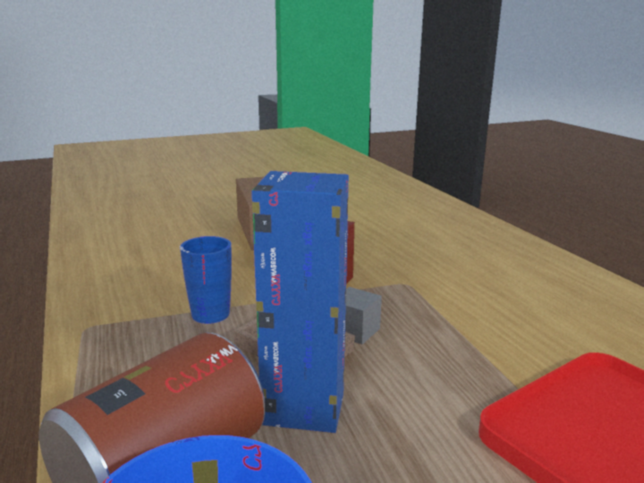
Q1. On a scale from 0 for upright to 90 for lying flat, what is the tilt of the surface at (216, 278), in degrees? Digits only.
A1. 4

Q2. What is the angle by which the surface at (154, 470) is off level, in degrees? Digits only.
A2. 88

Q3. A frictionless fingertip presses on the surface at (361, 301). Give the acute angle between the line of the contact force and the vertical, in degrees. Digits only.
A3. 0

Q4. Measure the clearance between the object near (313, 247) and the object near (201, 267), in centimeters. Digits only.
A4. 11

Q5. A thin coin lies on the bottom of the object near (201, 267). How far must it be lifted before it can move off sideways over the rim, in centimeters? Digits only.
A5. 6

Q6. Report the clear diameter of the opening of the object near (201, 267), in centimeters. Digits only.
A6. 4

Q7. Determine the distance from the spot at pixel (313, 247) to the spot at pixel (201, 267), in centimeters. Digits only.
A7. 19

